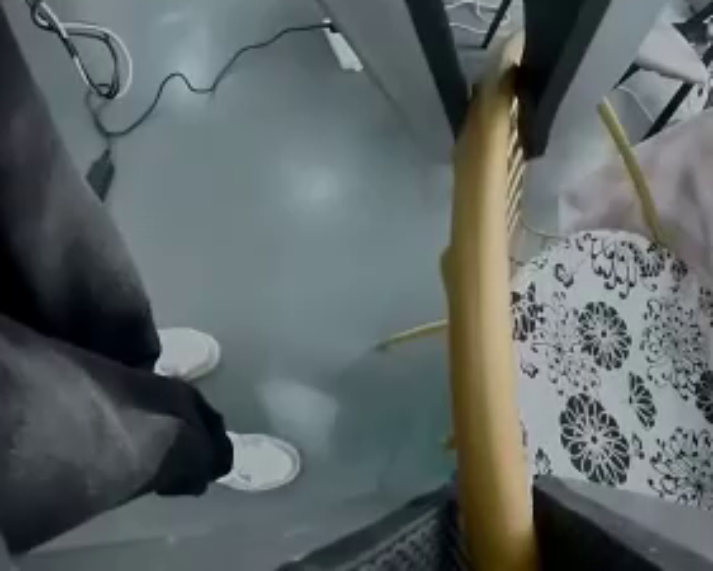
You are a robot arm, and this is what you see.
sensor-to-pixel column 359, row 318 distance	89 cm
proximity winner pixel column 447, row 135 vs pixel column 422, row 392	pixel column 447, row 135
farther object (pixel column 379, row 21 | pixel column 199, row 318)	pixel column 199, row 318
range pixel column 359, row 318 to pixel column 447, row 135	79 cm
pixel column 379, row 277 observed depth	92 cm
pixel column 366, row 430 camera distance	81 cm
